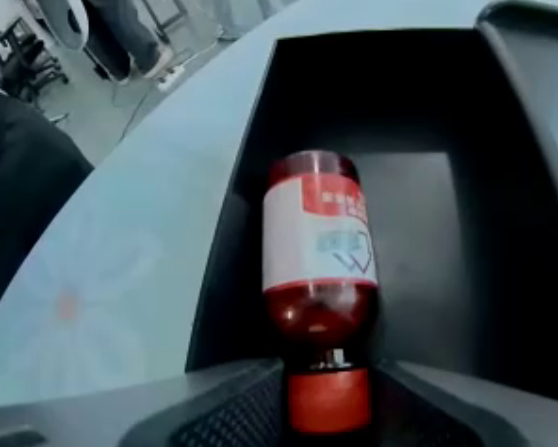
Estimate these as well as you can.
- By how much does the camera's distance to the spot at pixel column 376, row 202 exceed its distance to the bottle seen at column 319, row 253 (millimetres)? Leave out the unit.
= 40
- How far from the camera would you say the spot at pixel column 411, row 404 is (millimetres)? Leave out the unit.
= 68
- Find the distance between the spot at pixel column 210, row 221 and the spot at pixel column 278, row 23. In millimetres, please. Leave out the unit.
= 239
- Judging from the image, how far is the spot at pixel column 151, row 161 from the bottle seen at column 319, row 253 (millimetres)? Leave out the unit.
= 175
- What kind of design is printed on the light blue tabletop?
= It has a faint flower with pale petals and a reddish center.
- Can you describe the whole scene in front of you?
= My gripper is at a black tray on a light blue table with a curved edge, and a dark red bottle with a white and red label lies in the tray. In the background, I can see the floor with cables, part of an office chair and someone's legs.
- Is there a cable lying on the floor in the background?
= Yes, there is.
